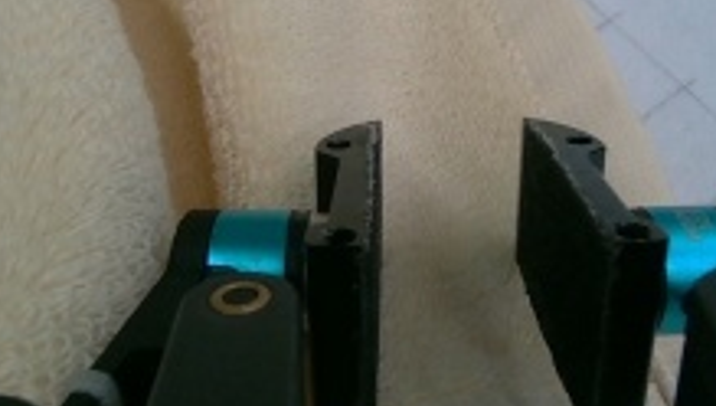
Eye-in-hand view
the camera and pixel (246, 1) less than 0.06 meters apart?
No.
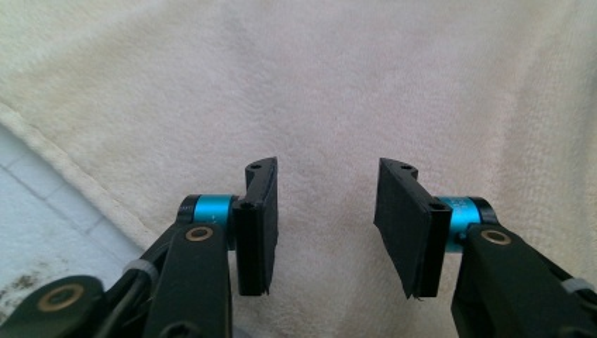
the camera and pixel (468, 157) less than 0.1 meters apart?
No.
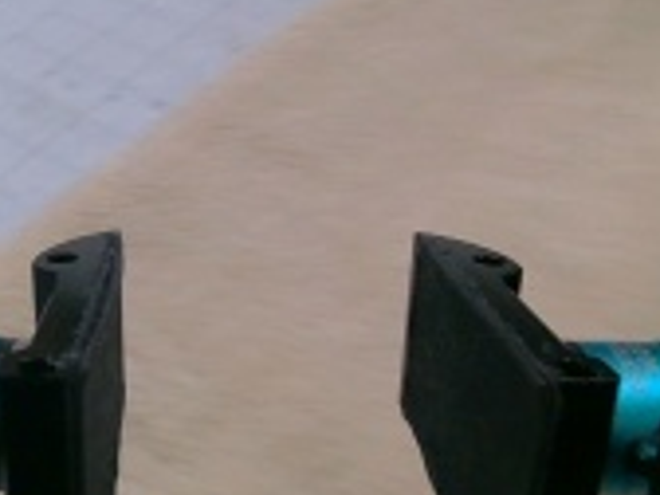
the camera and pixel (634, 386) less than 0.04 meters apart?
No.
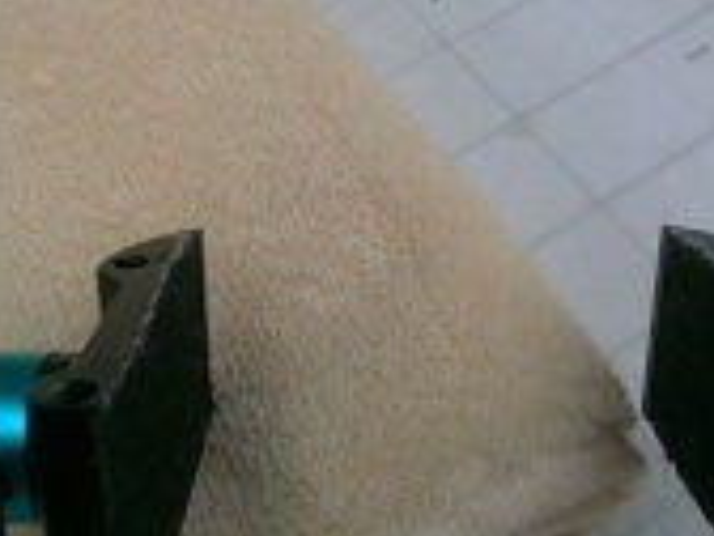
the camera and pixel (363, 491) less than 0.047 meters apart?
No.
